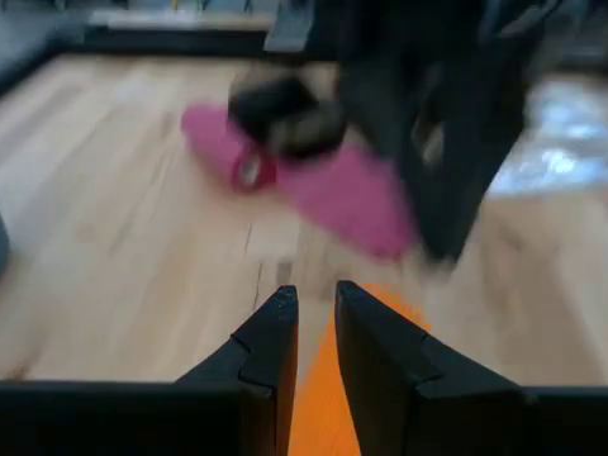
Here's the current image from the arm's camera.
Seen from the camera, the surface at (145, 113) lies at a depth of 0.421 metres.
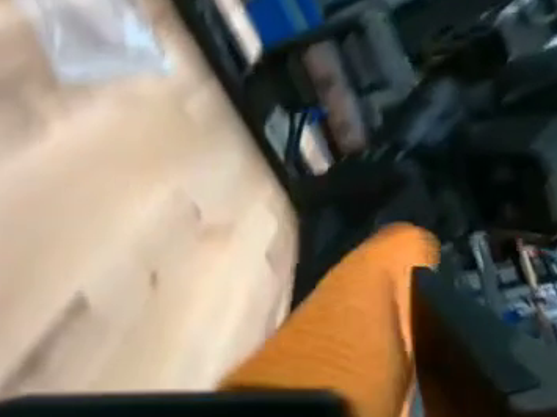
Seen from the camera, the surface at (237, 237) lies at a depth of 0.525 metres.
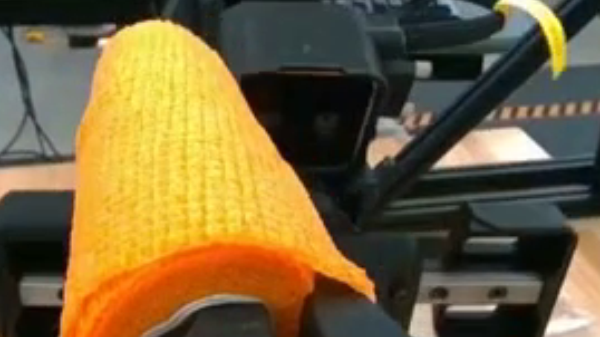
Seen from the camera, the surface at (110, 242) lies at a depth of 0.098 metres.
